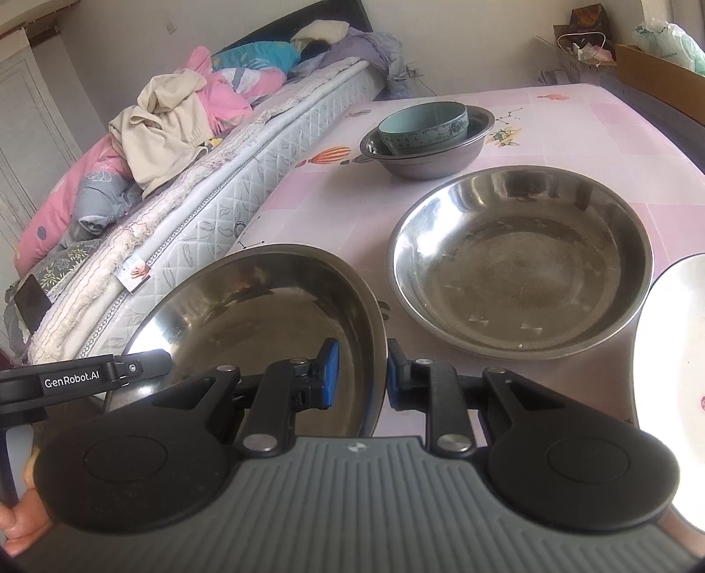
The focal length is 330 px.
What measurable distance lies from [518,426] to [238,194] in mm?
808

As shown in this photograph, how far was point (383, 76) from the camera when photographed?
4.994ft

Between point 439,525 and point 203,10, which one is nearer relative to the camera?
point 439,525

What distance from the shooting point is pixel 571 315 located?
18.7 cm

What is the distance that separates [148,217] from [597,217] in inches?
26.59

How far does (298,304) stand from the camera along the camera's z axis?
0.199 meters

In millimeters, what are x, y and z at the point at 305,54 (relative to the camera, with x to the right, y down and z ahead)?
(-280, -1173, 1509)

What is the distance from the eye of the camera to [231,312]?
0.213 metres

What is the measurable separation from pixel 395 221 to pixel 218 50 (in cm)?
238.7

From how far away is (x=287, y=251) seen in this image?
0.648 feet

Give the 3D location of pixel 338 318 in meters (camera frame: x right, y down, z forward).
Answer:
(-0.010, 0.027, 0.180)

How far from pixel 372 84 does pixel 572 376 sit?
1642 mm

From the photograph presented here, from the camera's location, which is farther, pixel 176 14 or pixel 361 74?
pixel 176 14

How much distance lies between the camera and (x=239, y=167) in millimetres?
761

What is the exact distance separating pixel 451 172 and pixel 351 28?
1703 mm

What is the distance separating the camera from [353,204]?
0.387m

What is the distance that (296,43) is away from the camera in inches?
60.76

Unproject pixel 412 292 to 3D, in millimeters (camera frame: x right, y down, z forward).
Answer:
(38, 15, 227)

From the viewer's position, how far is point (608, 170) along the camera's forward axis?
276 millimetres

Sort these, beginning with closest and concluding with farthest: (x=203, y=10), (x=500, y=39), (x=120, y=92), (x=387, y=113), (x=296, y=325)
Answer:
1. (x=296, y=325)
2. (x=387, y=113)
3. (x=500, y=39)
4. (x=203, y=10)
5. (x=120, y=92)

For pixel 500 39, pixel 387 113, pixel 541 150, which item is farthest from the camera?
pixel 500 39

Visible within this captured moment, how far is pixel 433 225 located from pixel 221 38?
242.4cm

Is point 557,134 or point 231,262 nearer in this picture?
point 231,262
